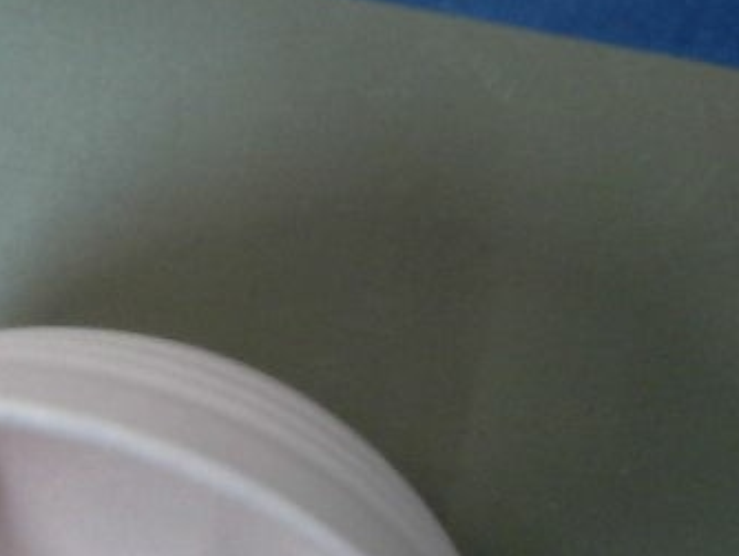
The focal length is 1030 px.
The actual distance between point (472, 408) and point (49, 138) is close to 2.8 in.
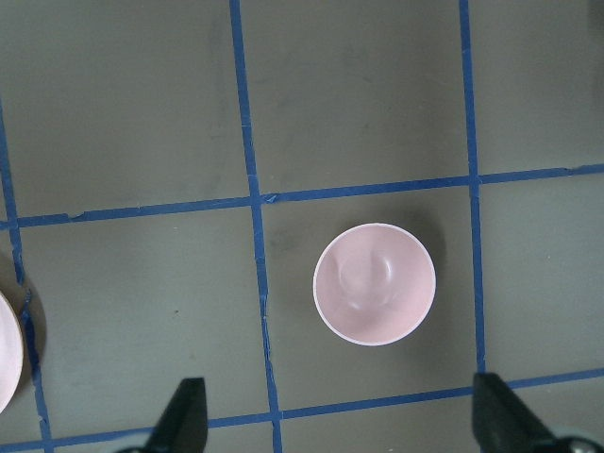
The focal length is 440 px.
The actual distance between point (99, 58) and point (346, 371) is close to 16.1 in.
